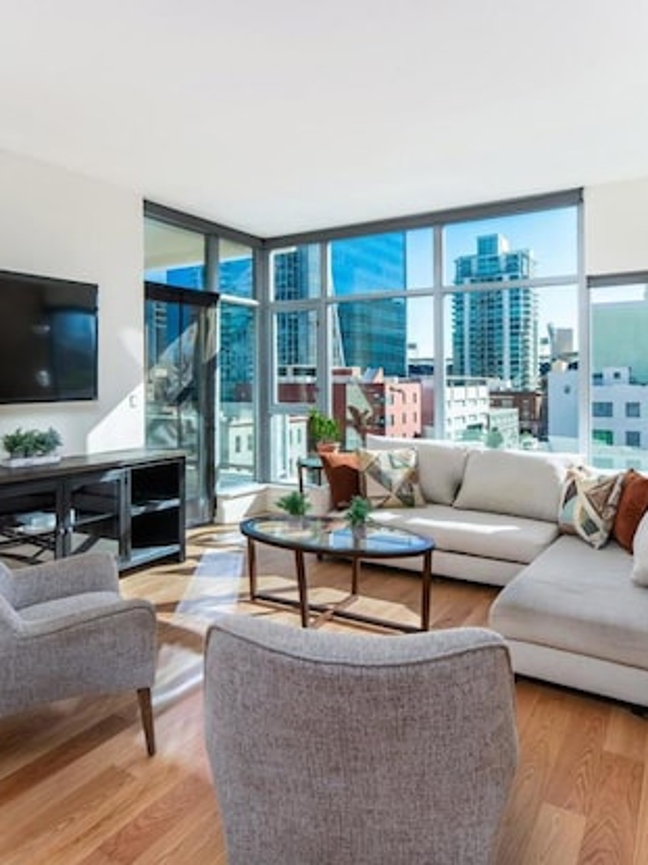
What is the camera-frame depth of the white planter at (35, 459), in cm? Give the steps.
Opposite edges: (3, 462), (61, 458)
Real span across the line of sight ≈ 34.7 cm
Span in pixels = √((61 − 3)² + (462 − 458)²) = 58 px
Focal length ≈ 650 px
Distance = focal length × real span ÷ span in pixels = 650 × 34.7 ÷ 58 = 388.9 cm
